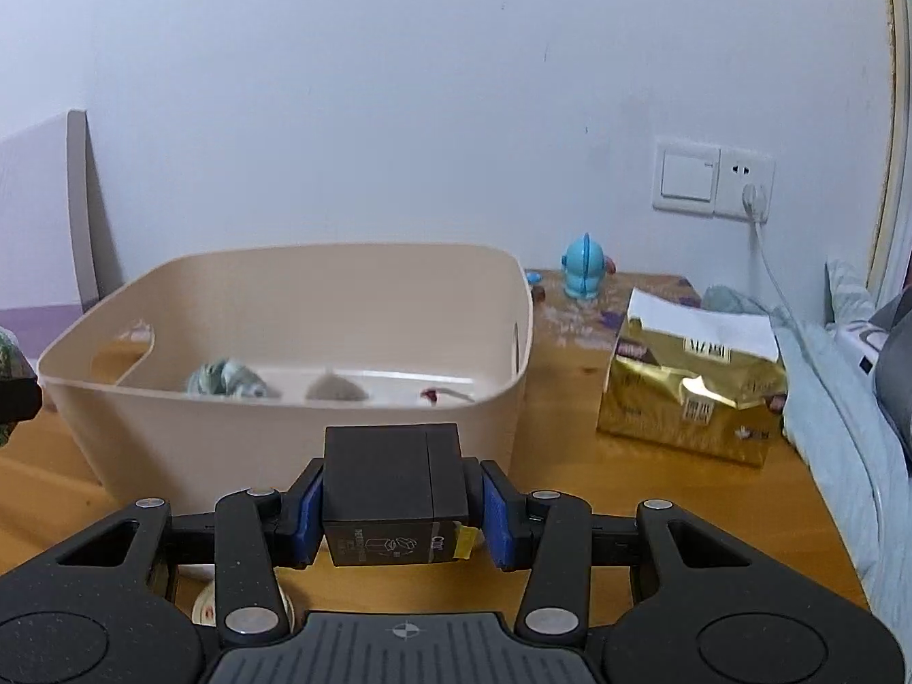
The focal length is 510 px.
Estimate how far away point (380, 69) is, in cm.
53.4
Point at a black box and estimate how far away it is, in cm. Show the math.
Location: (393, 483)
Edges: (323, 496), (465, 492)
Size in pixels = √((465 − 323)² + (496 − 492)²) = 142 px
Physical size ≈ 3.5 cm
Distance from the camera = focal length × physical size ÷ size in pixels = 510 × 3.5 ÷ 142 = 12.6 cm
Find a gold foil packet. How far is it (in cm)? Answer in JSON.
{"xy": [699, 394], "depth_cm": 29.3}
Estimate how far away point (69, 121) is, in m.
0.569
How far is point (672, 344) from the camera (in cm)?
32.6
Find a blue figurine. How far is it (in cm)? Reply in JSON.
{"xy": [585, 265], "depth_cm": 52.3}
